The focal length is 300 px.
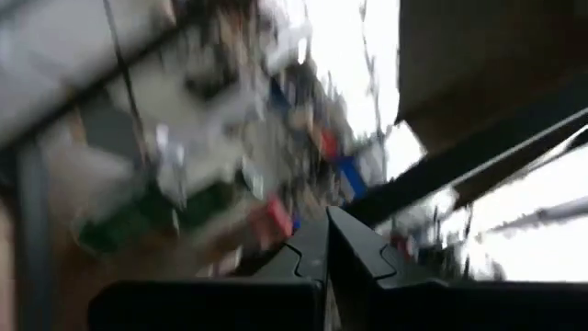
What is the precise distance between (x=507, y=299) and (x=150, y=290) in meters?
0.042

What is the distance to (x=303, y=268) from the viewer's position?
62mm

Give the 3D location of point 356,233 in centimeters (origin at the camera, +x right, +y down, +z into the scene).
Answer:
(1.6, 1.7, 8.1)

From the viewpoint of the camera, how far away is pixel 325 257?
0.069m

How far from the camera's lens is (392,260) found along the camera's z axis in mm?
65

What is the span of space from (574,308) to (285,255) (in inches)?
1.94

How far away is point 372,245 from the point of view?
7.3 centimetres

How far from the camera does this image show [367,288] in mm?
62

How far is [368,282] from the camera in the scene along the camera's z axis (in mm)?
60

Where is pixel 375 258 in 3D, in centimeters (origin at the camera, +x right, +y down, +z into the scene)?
(1.8, 2.0, 6.6)

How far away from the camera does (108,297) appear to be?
0.035 m

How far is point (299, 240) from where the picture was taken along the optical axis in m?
0.076

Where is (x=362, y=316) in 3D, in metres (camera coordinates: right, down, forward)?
(0.015, 0.033, 0.066)

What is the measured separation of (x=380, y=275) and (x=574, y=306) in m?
0.030

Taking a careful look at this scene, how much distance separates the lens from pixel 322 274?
0.061 metres
